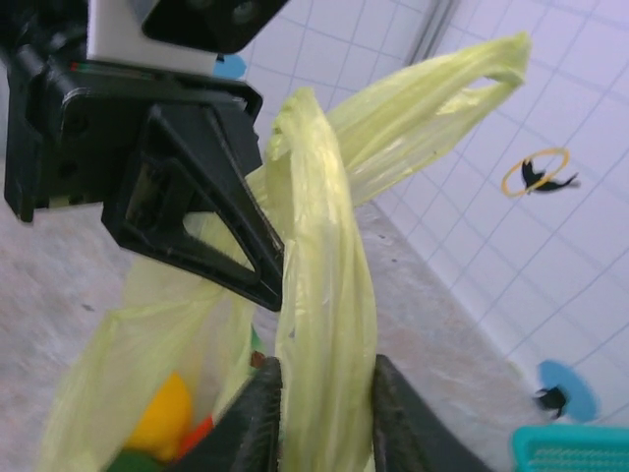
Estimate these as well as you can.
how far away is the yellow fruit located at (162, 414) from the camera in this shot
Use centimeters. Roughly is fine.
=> Seen from the camera, the yellow fruit located at (162, 414) lies at a depth of 31 centimeters.
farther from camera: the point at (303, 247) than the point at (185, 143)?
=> No.
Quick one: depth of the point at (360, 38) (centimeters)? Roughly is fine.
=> The point at (360, 38) lies at roughly 71 centimeters from the camera.
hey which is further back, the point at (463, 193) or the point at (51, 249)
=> Ranking the point at (463, 193) and the point at (51, 249) by depth, the farther comes out as the point at (463, 193).
